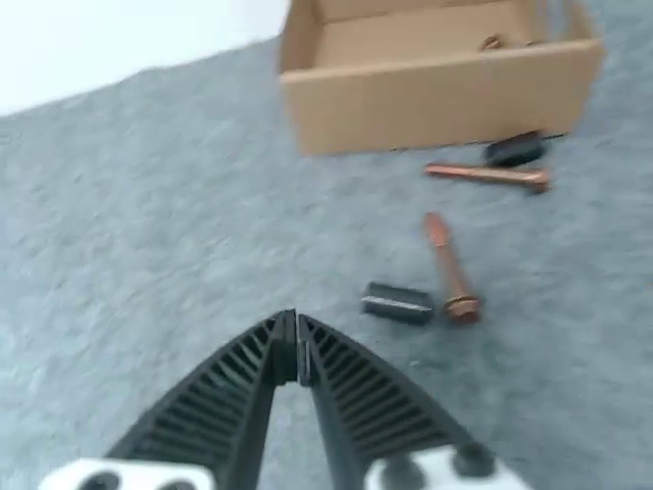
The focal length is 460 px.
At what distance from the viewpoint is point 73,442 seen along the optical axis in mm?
245

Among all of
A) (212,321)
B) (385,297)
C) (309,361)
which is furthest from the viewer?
(212,321)

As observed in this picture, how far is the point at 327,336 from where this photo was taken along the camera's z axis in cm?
11.7

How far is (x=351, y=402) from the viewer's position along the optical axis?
3.71 inches

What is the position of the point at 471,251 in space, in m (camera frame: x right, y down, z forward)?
(0.087, 0.004, 0.271)

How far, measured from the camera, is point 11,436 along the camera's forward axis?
253 mm

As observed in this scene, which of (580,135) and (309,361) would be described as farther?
(580,135)

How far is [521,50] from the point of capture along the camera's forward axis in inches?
10.54

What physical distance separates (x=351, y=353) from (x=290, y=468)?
0.138 m

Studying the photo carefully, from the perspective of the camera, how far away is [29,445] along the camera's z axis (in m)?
0.249

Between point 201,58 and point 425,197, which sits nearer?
point 425,197

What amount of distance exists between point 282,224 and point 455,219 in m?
0.112

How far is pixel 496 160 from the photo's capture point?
29.5 centimetres

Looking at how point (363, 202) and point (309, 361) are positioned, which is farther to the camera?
point (363, 202)

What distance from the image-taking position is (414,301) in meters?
0.242

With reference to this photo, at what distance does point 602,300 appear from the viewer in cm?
24.1

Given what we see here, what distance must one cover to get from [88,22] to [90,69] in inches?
1.75

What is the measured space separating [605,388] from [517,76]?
0.595 ft

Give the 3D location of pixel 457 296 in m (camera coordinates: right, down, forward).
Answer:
(0.069, 0.027, 0.239)

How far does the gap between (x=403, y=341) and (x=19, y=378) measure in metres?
0.227

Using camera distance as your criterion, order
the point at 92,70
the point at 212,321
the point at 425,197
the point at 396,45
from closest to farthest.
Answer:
1. the point at 212,321
2. the point at 425,197
3. the point at 396,45
4. the point at 92,70

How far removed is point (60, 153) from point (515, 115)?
1.194 feet

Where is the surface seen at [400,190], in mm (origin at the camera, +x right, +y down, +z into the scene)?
(51, -37, 308)
